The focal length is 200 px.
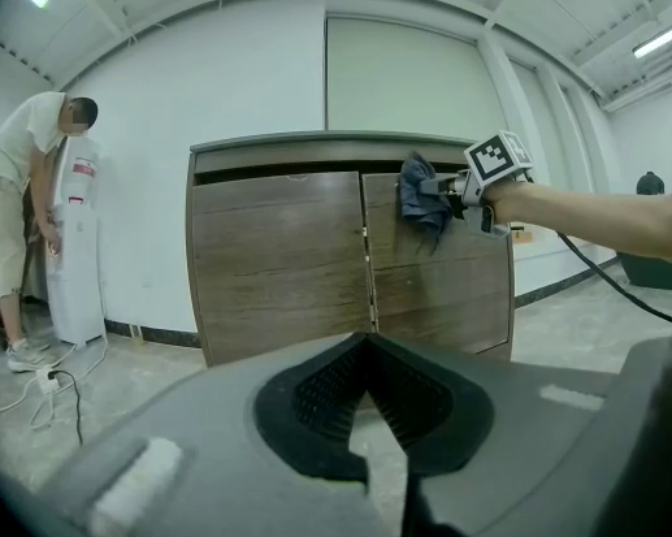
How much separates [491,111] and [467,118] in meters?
0.33

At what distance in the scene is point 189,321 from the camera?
93.7 cm

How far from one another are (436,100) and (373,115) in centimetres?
50.9

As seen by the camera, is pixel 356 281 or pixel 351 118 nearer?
pixel 356 281

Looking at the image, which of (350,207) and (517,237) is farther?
(517,237)

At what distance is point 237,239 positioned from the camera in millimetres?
372

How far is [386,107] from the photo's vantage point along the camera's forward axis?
959mm

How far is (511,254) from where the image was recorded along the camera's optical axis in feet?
1.25

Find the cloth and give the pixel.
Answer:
[423, 203]

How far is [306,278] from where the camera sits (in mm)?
384

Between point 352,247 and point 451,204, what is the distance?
206 millimetres

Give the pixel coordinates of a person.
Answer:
(4, 221)

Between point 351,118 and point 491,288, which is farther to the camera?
point 351,118

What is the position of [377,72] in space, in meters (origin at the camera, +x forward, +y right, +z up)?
(0.921, 0.249, 1.336)

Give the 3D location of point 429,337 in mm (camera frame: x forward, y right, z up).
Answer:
(400, 203, -159)

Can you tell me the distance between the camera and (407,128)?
977 millimetres

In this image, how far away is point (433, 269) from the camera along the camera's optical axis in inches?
15.21

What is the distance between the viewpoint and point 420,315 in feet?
1.30

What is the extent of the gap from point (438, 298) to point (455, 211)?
19.0 centimetres
